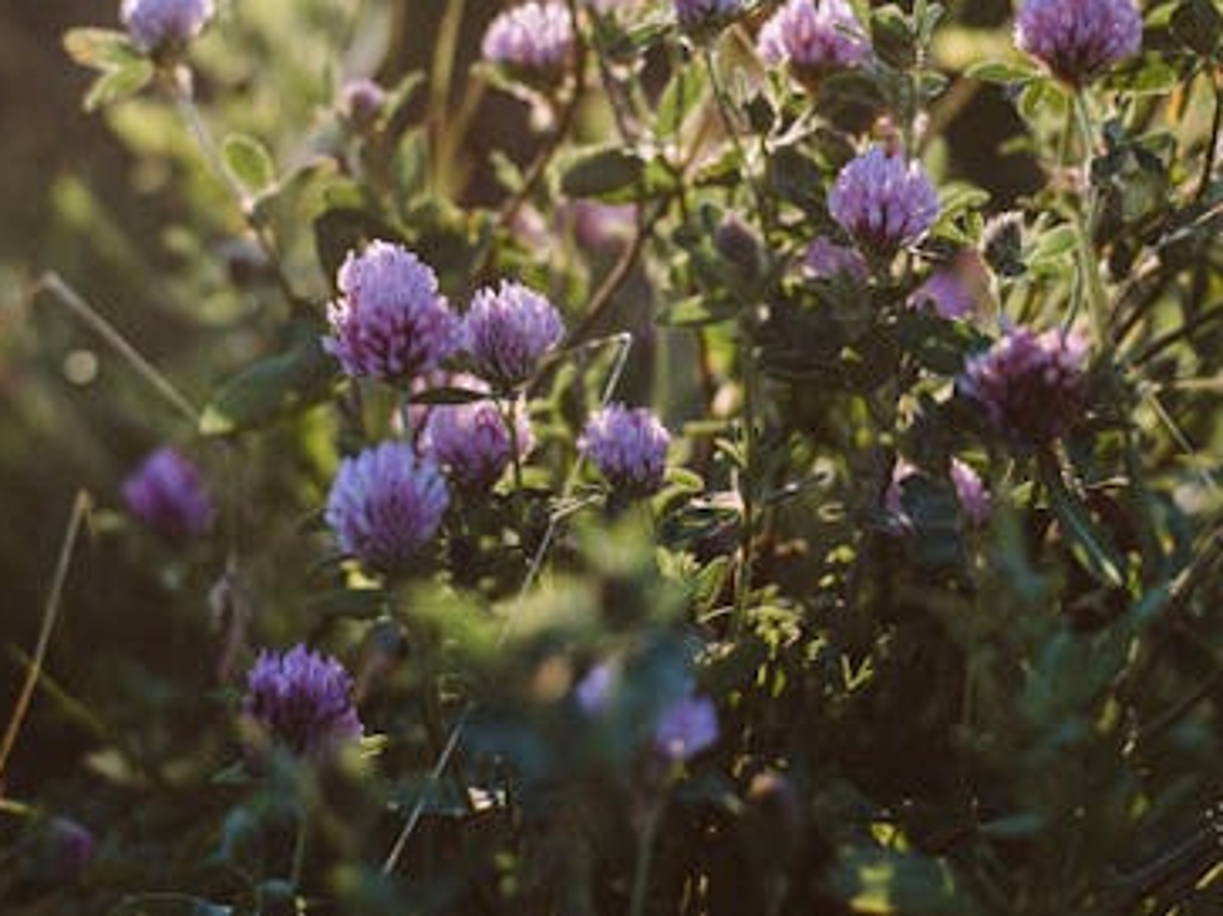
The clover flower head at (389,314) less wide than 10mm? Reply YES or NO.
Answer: NO
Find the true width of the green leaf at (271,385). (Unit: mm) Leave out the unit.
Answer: 11
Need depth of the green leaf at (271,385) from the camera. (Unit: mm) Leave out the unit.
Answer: 630
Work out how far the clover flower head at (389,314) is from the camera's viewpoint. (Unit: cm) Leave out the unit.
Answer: 55.3
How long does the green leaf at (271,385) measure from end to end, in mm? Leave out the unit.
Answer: 30
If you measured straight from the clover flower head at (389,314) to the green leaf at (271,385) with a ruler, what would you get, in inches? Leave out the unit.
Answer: 3.4
